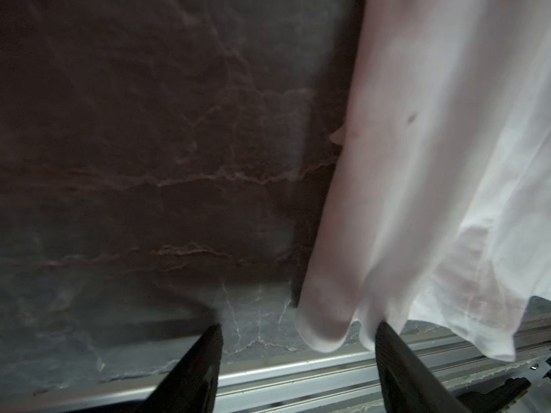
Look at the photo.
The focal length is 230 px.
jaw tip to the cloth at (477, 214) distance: 89 mm
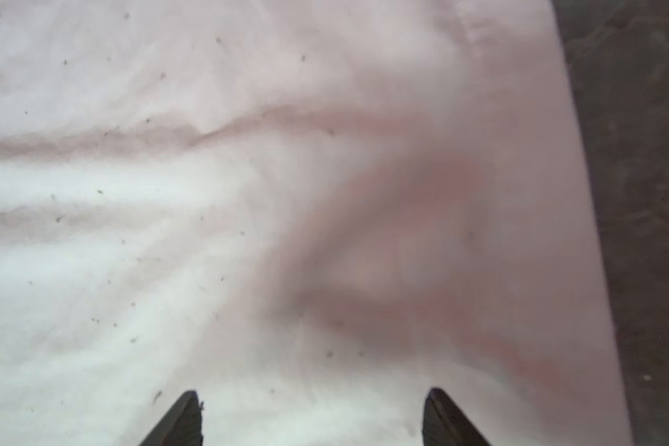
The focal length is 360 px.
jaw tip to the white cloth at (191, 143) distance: 92 mm
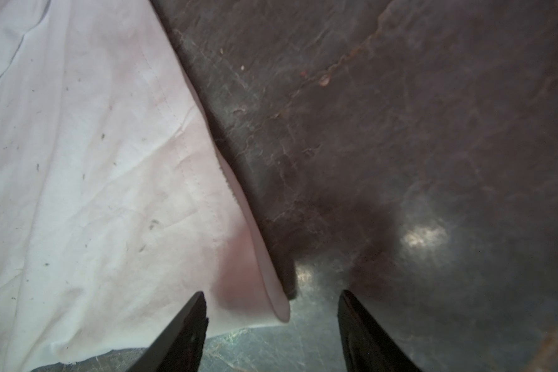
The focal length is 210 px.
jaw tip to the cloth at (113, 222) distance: 119 mm
